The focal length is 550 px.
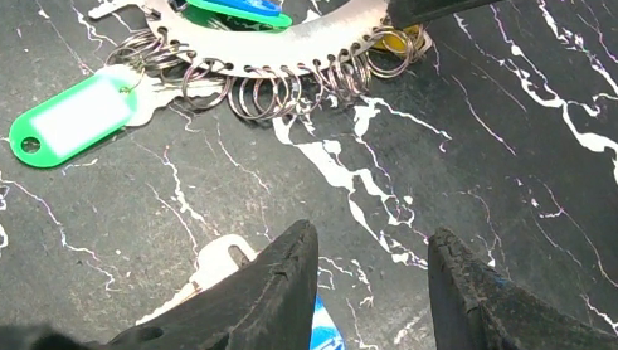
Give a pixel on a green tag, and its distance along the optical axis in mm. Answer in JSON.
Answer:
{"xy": [74, 113], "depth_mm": 222}

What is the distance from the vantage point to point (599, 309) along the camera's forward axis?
0.262 meters

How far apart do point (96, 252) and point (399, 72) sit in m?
0.162

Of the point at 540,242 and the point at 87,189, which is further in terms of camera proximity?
the point at 540,242

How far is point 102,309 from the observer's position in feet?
0.679

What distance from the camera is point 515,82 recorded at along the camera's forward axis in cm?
29.7

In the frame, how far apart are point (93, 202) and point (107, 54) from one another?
6.5 cm

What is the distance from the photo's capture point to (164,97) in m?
0.240

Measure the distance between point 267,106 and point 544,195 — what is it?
0.151m

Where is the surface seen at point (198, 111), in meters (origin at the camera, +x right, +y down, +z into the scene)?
(-0.047, -0.027, 0.242)

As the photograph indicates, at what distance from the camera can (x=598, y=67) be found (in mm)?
320

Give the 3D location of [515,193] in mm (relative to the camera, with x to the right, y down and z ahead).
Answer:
(107, 9, 272)

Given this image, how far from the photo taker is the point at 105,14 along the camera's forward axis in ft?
0.806

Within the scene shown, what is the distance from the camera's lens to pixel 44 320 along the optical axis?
0.202 metres

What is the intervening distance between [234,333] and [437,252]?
5.8 cm

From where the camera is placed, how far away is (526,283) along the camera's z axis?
25.6 cm

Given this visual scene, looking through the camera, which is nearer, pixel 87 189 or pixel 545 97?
pixel 87 189

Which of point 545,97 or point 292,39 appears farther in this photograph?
point 545,97
